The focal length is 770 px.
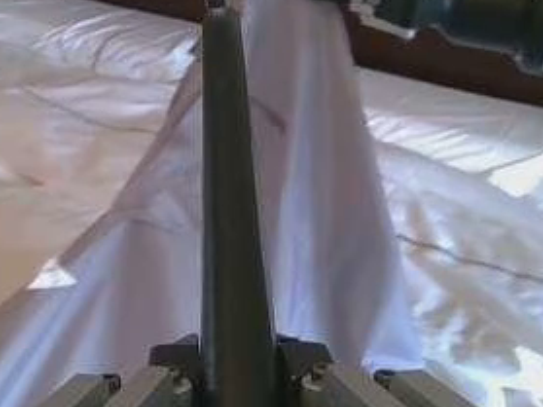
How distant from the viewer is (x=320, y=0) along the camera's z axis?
21.79 inches

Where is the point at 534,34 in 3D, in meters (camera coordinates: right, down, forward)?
(0.163, -0.106, 0.495)

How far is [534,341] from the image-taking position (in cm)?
86.2

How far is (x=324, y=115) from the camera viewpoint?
21.43 inches

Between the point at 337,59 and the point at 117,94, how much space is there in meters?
0.88

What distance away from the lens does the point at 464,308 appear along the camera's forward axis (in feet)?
3.03

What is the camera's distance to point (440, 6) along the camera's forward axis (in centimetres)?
50.7

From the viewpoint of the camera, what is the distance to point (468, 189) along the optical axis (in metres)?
1.21

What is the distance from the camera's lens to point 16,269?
0.88 meters

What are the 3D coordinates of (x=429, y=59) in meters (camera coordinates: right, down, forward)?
(0.379, -0.351, 1.900)

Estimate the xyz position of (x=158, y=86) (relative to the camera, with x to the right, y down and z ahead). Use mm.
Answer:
(-213, -220, 1429)

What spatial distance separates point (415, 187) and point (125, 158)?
0.43 metres

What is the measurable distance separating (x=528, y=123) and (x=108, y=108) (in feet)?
2.82

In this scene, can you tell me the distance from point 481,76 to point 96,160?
3.525 feet

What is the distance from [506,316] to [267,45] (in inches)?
19.97

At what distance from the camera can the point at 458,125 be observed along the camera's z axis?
1.54 m

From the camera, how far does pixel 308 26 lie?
1.807ft
